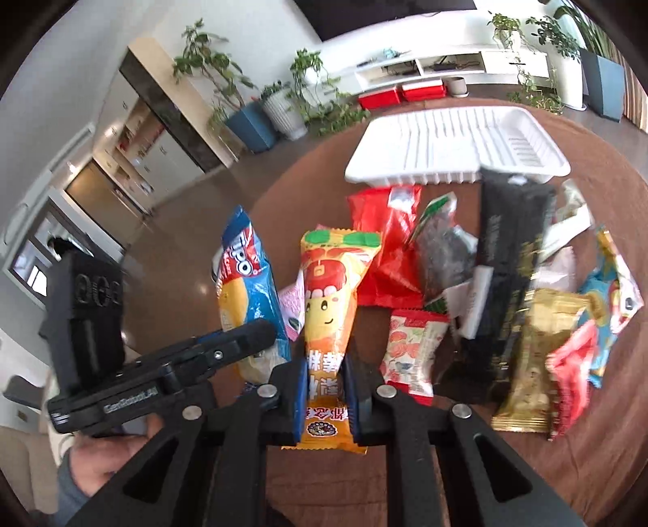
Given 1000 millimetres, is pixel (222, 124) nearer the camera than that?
No
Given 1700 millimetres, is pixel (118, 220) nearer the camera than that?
No
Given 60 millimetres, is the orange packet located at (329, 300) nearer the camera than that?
No
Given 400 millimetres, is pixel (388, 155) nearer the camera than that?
Yes
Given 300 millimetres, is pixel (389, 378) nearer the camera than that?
Yes
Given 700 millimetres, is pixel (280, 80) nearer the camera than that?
No
